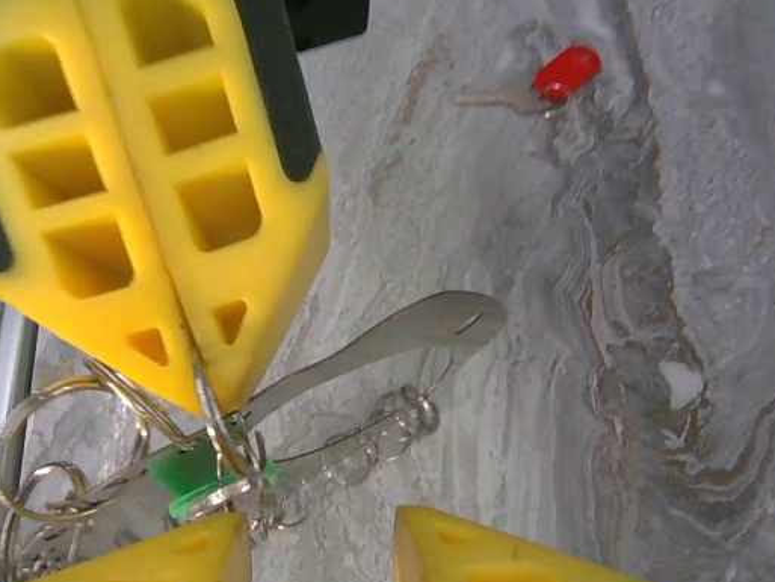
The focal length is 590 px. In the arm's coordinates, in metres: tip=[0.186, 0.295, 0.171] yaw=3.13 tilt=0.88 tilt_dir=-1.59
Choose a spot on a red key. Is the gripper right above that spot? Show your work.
Red key: pixel (567, 71)
Going straight down, the gripper lands at: (319, 571)
Gap right in the image: about 0.141 m
Gap up in the image: about 0.251 m
Image right, in the arm's axes = (cos(yaw), sin(yaw)) = (cos(3.13), sin(3.13)) = (-1.000, 0.012)
Image up, in the arm's axes = (-sin(yaw), cos(yaw)) = (-0.012, -1.000)
Move = gap right * image right + gap up * image up = 0.141 * (-1.000, 0.012) + 0.251 * (-0.012, -1.000) = (-0.144, -0.249) m
Target = tip + move = (0.186, 0.295) + (-0.144, -0.249) = (0.042, 0.046) m
Distance to move = sqrt((-0.144)^2 + (-0.249)^2) = 0.288 m
Lined up (within 0.02 m)? 0.288 >= 0.02, so no
